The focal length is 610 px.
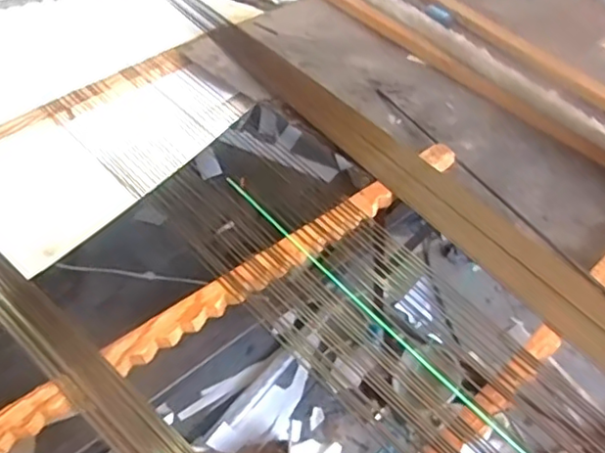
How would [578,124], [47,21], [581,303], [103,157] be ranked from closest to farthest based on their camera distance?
[581,303] → [578,124] → [103,157] → [47,21]

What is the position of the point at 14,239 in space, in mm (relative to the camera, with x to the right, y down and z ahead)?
(-394, 21, 961)

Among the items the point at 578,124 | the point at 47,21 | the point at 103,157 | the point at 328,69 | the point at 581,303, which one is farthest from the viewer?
the point at 47,21

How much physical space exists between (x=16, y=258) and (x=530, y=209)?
72.9 cm

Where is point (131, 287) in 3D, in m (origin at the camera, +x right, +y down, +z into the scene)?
(-0.464, 0.176, 1.851)

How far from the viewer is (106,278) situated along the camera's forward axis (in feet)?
6.03

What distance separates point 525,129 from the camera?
3.070 feet

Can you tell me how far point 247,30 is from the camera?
3.785ft

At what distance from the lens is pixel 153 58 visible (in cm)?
110.9

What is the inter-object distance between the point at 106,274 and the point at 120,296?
74mm

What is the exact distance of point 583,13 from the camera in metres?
1.18

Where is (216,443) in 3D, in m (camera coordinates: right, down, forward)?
(-0.186, 0.502, 1.447)

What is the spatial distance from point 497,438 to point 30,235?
41.77 inches

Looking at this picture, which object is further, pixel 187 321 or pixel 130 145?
pixel 130 145

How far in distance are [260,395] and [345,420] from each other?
0.22m

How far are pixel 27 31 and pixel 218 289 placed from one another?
2.333ft

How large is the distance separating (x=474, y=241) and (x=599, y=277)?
160 mm

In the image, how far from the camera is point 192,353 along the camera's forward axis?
1500 millimetres

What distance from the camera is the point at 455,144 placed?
3.019 feet

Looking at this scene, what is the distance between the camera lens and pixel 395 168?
0.85 meters

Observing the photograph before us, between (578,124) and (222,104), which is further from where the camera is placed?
(222,104)

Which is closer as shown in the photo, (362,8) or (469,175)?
(469,175)

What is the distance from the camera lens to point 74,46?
3.888ft
